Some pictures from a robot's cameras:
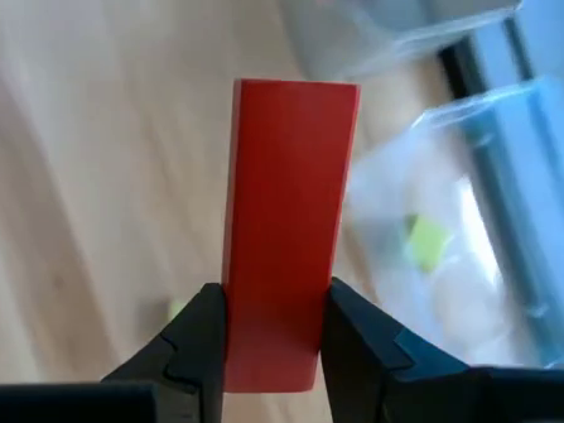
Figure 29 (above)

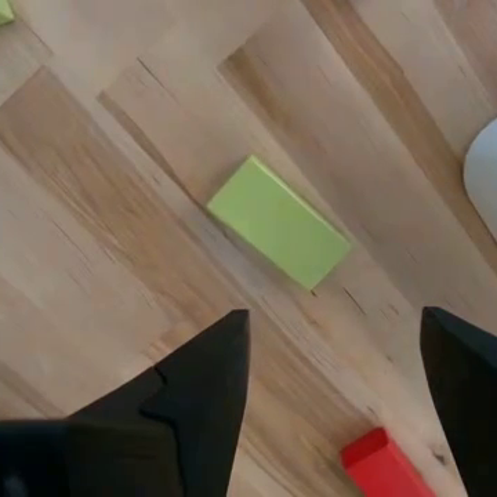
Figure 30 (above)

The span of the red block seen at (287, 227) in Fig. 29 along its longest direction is 7 cm.
